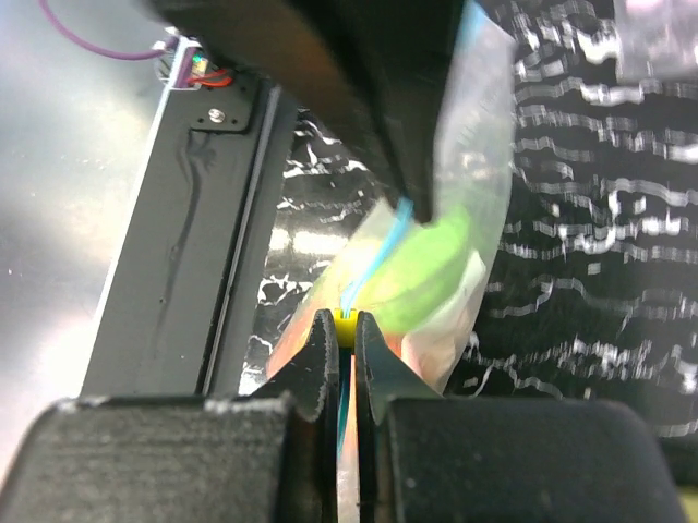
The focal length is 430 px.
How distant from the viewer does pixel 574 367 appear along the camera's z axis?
0.34m

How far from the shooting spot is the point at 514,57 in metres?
0.42

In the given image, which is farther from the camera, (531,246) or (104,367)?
(104,367)

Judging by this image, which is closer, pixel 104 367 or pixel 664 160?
pixel 664 160

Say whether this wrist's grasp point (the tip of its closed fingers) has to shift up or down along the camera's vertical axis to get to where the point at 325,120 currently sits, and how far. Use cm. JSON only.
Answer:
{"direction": "up", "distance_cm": 5.8}

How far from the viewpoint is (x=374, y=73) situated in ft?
0.32

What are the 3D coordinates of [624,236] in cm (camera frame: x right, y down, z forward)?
(22.8, -2.5, 35.6)

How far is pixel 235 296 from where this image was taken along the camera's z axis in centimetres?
41.2

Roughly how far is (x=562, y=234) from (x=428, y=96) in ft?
1.01

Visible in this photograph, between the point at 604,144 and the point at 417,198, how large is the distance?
1.048 feet

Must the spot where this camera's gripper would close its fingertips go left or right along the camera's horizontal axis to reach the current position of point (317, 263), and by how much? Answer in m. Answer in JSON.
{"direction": "left", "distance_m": 0.031}

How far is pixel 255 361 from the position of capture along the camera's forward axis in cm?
38.9

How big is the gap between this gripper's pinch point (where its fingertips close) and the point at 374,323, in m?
0.02

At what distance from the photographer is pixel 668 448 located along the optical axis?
32 mm

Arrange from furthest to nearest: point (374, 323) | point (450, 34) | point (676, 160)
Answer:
1. point (676, 160)
2. point (374, 323)
3. point (450, 34)

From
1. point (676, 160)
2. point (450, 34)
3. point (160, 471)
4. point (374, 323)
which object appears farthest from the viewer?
point (676, 160)

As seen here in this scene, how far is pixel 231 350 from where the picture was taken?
399 millimetres

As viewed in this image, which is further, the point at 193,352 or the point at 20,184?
the point at 20,184

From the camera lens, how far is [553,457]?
0.103 feet

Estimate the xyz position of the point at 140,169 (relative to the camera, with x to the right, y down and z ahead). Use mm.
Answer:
(-234, -106, 466)

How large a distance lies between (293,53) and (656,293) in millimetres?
367

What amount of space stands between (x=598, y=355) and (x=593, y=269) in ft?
0.23

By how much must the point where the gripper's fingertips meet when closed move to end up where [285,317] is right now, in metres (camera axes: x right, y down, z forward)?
(-0.061, 0.028, 0.245)

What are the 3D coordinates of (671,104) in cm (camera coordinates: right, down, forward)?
(28.4, -14.5, 37.7)

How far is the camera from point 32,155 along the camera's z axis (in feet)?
1.65

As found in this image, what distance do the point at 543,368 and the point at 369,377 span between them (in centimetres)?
30.1

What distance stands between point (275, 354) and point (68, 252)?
26.7 centimetres
